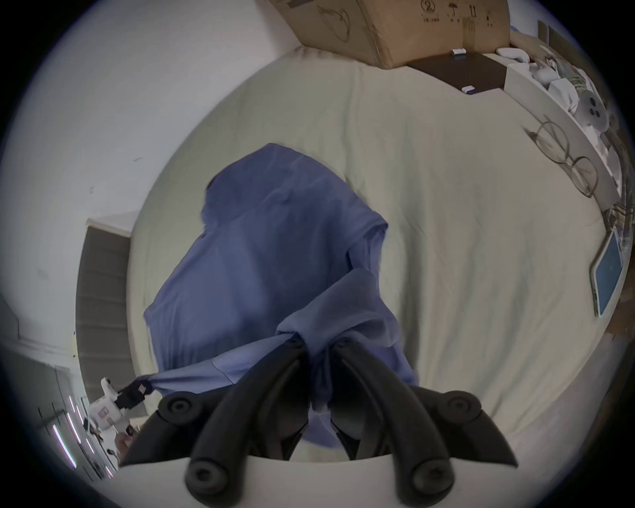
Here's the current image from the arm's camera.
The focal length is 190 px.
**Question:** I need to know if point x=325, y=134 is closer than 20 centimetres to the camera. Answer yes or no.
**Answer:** no

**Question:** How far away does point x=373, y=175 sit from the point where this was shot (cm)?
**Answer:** 20.1 centimetres

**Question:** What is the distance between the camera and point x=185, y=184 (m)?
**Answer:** 0.433 metres

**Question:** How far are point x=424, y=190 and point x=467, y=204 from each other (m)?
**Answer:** 0.050 metres

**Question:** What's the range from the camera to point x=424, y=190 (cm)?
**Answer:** 17.4 centimetres

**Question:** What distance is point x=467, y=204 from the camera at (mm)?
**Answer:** 151 millimetres

